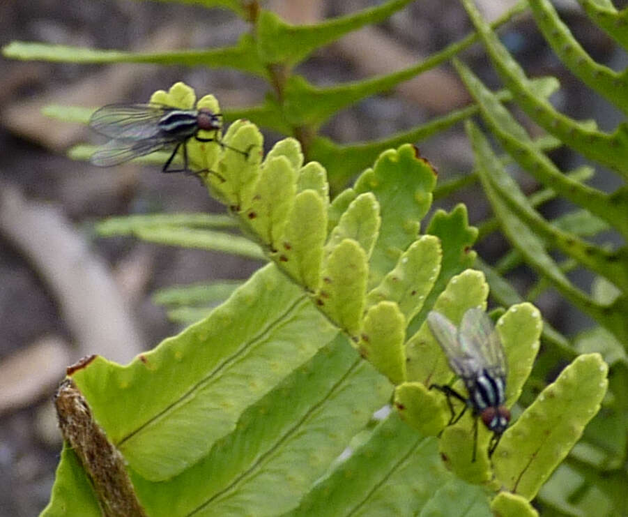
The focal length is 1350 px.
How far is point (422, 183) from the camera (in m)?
0.092
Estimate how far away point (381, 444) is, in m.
0.090
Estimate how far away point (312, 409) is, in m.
0.091
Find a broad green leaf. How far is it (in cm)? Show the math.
Pixel: (204, 375)
Endpoints: (110, 439), (311, 303)
Span in the image = √((311 - 110)² + (439 - 303)²) = 243 px
Real span ≈ 1.6 cm
Distance from the camera = focal length · real span / span in the image = 1350 · 1.6 / 243 = 8.9 cm
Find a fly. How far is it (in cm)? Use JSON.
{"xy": [150, 131], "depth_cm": 10.2}
